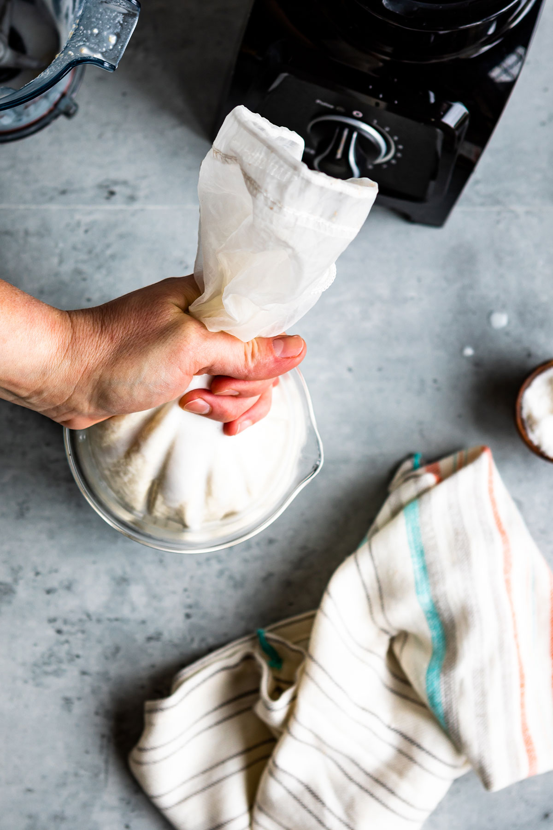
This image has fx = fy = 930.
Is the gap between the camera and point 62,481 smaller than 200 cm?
yes
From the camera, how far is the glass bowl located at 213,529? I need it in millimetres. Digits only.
687
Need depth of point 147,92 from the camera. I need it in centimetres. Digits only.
77.3
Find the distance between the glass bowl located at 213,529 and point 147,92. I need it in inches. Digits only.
14.4
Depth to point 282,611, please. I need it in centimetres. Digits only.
76.2
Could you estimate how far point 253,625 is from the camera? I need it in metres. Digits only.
0.759
